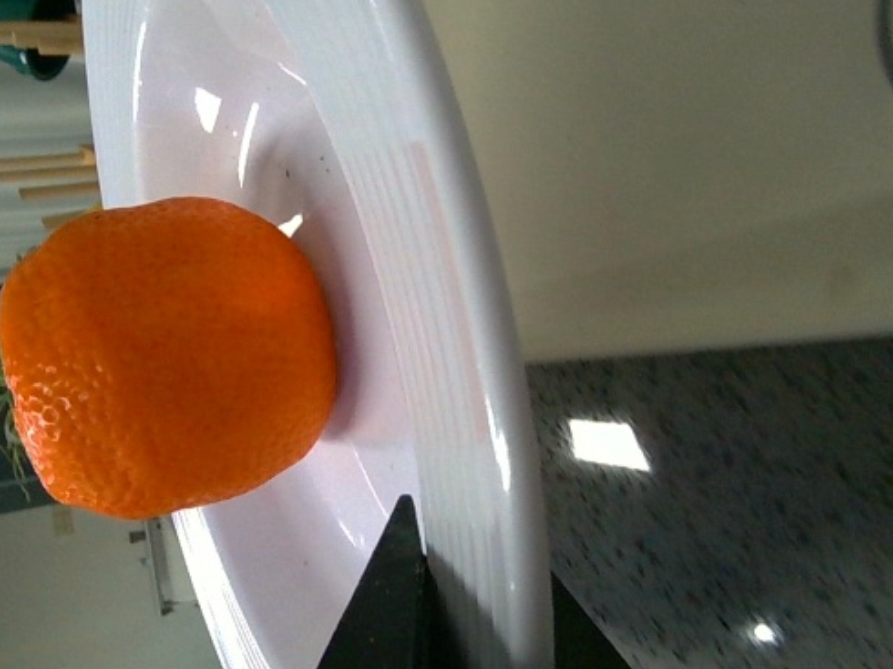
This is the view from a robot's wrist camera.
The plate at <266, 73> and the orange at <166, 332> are 0.061 meters apart.
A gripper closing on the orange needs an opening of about 0.064 meters.
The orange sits 0.133 meters from the camera.
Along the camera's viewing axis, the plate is 0.153 meters out.
